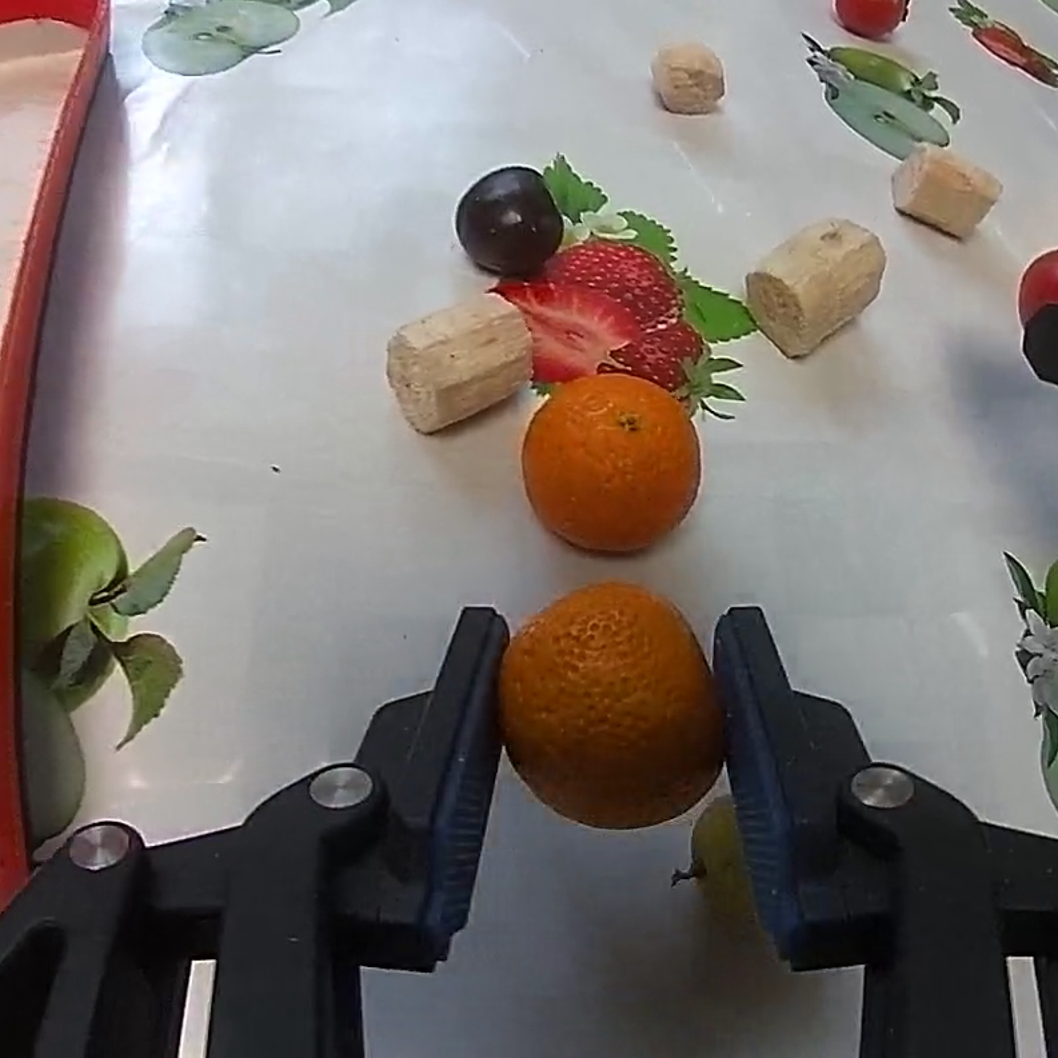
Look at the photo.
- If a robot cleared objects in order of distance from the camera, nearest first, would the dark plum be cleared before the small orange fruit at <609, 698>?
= no
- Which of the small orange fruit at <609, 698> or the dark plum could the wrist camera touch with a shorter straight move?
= the small orange fruit
